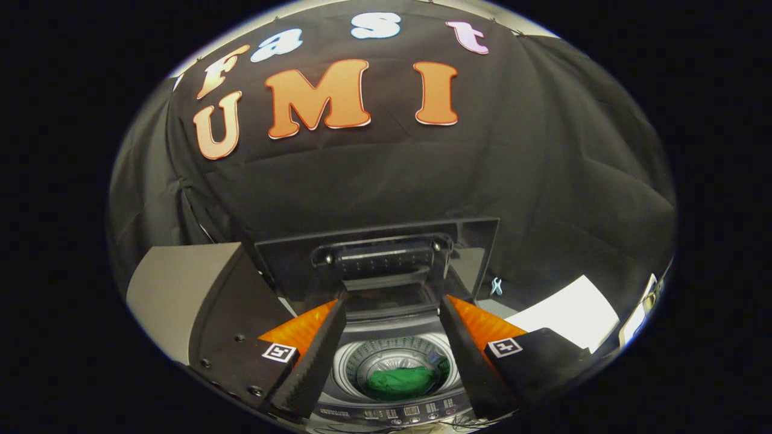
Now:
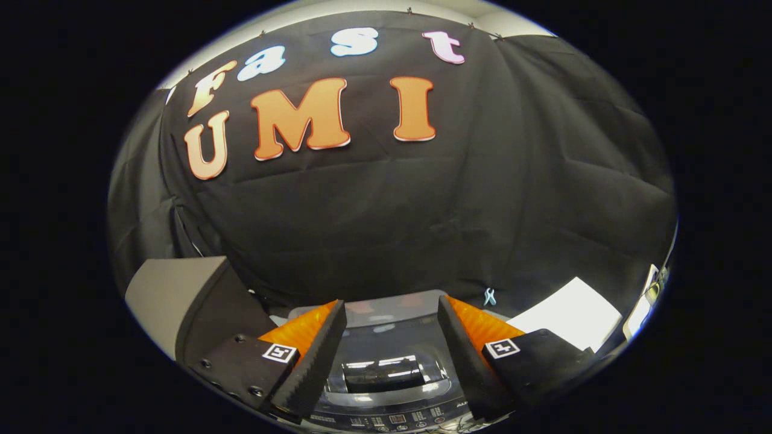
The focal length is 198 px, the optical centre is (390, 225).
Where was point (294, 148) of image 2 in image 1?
[311, 127]
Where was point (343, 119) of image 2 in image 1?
[364, 100]
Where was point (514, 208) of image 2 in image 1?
[529, 200]
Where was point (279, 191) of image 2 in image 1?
[293, 171]
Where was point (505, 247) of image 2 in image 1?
[516, 238]
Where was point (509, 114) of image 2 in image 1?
[531, 107]
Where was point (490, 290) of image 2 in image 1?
[497, 280]
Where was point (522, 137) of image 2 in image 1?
[542, 131]
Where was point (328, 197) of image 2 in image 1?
[344, 178]
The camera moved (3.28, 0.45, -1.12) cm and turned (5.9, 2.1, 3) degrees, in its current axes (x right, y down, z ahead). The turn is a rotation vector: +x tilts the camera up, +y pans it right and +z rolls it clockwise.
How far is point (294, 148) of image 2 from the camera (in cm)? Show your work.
Match in image 1: (311, 127)
Lens distortion: too large to triangulate
Estimated depth ≈ 61.4 cm
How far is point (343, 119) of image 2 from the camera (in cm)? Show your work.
Match in image 1: (364, 100)
Lens distortion: too large to triangulate
Estimated depth ≈ 59.6 cm
